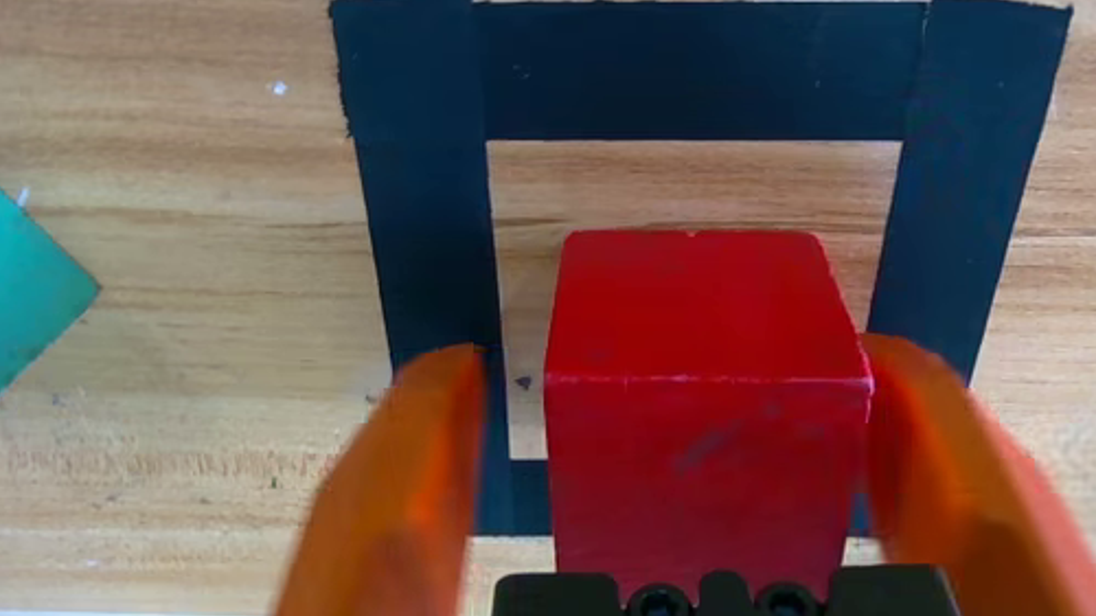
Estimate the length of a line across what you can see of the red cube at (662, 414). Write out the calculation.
Real span ≈ 3.9 cm
Edges: (546, 414), (869, 414)
Apparent span = 869 - 546 = 323 px
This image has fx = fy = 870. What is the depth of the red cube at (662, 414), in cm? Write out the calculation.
Distance from the camera = focal length × real span / apparent span = 870 × 3.9 / 323 = 10.5 cm
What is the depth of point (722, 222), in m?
0.14
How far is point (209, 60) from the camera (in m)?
0.12
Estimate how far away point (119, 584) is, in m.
0.18
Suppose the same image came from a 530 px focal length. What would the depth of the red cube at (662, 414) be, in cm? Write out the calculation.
Distance from the camera = focal length × real span / apparent span = 530 × 3.9 / 323 = 6.4 cm
